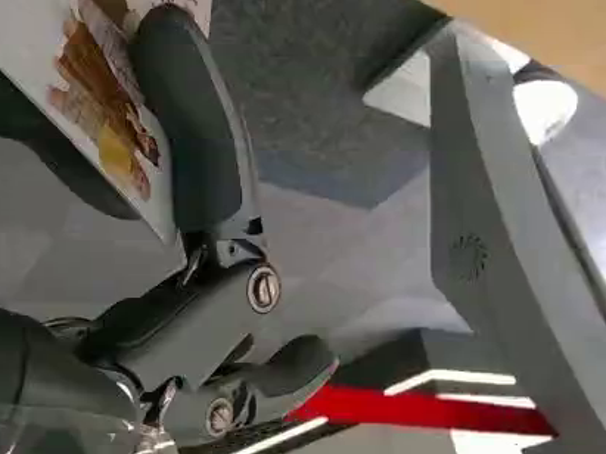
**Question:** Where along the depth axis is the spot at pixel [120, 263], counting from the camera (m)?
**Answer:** 2.040 m.

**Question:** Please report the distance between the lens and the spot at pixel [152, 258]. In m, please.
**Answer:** 2.064 m.

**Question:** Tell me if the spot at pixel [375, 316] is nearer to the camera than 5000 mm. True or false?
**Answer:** True.

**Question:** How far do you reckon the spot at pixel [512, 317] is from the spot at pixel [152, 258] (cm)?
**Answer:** 123.6 cm.

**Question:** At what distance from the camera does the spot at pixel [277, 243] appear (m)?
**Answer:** 2.208 m.

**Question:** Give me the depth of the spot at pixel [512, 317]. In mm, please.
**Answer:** 1175 mm.

